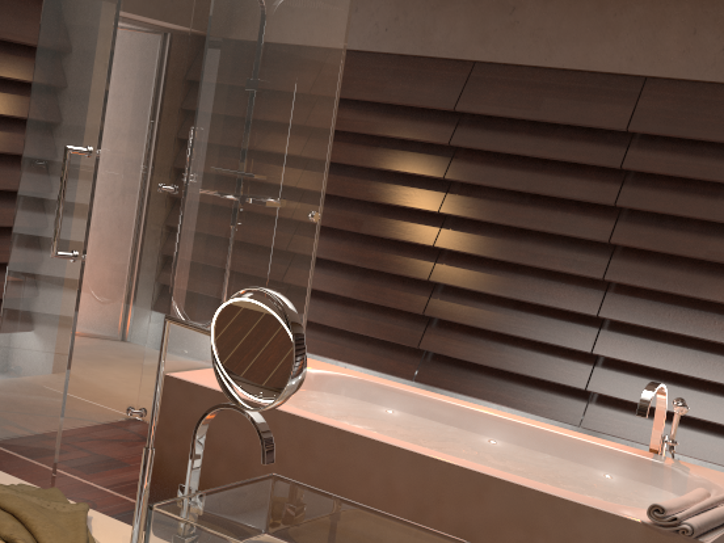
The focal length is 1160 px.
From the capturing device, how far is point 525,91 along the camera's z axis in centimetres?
621

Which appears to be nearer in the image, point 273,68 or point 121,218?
point 273,68

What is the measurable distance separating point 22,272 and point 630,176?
3062 millimetres

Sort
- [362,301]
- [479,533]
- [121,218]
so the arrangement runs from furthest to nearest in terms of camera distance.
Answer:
[362,301], [121,218], [479,533]

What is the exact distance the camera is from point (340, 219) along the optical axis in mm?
6777

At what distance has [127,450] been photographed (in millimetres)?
5011

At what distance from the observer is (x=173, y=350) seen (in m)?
4.34

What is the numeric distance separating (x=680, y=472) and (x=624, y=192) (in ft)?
6.94

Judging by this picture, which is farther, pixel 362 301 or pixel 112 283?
pixel 362 301

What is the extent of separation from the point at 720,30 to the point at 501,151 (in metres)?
1.26

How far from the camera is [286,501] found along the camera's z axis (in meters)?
2.13

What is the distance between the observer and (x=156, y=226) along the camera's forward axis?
17.8ft

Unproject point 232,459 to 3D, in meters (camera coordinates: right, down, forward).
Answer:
(-0.46, 0.66, 4.13)

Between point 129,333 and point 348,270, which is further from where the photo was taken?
point 348,270

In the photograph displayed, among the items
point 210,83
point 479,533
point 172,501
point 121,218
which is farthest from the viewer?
point 121,218

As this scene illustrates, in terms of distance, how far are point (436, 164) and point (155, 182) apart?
1754mm

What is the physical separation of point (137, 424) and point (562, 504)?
2.56 meters

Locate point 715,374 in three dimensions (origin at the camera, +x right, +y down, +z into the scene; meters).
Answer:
(1.68, 0.49, 5.65)

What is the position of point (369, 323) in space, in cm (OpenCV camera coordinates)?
(4, 29, 669)

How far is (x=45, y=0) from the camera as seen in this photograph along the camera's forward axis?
4593 millimetres

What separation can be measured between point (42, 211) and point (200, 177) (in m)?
0.64

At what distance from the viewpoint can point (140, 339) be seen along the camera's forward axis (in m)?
5.49

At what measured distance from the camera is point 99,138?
3.95 m
